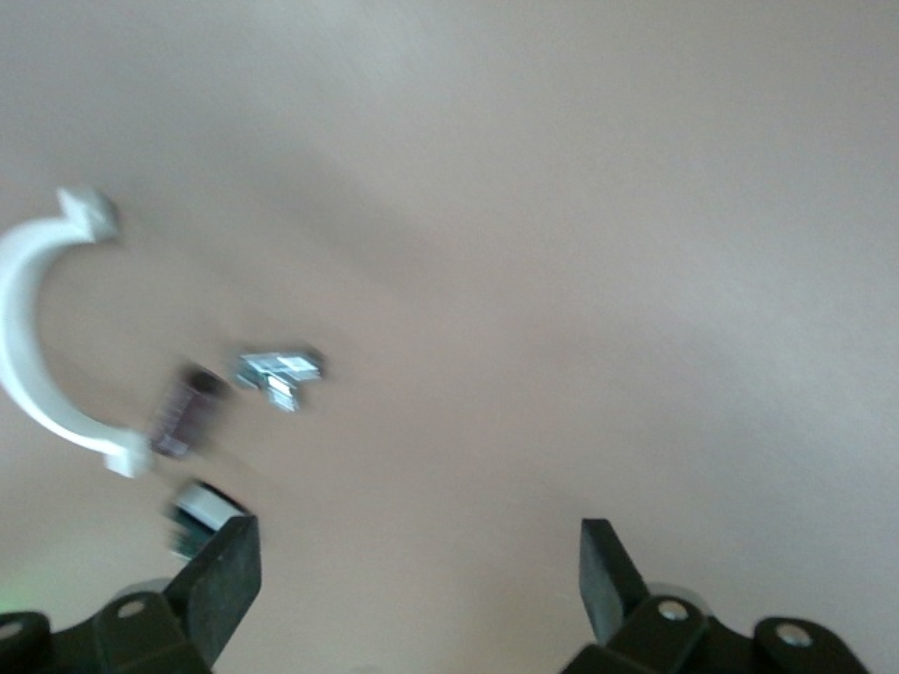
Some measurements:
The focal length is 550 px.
Centering the tool tip on the white curved clip calls for a sideways translation of 10.9 inches to the left.
The axial distance from the jaws to the white curved clip is 8.3 inches.
In the tool frame, the up-or-down offset from the tool line to the white curved clip is 4.4 inches up.
